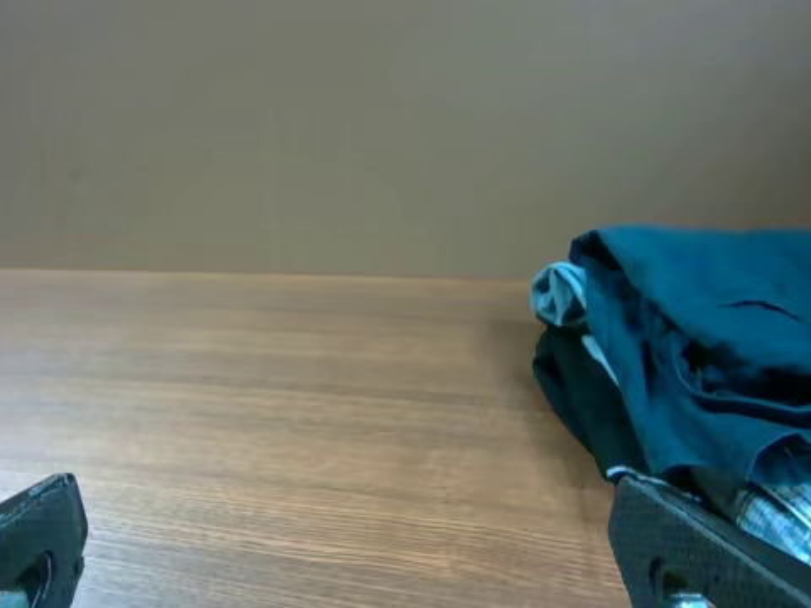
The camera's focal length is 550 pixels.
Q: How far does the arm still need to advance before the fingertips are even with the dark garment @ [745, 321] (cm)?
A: 20.2cm.
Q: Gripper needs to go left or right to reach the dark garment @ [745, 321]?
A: Right.
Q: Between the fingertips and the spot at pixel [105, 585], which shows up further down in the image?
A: The spot at pixel [105, 585].
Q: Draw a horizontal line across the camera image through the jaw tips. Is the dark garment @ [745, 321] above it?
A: Yes.
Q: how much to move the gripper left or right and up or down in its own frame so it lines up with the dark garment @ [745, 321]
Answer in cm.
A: 21.5cm right, 6.5cm down.
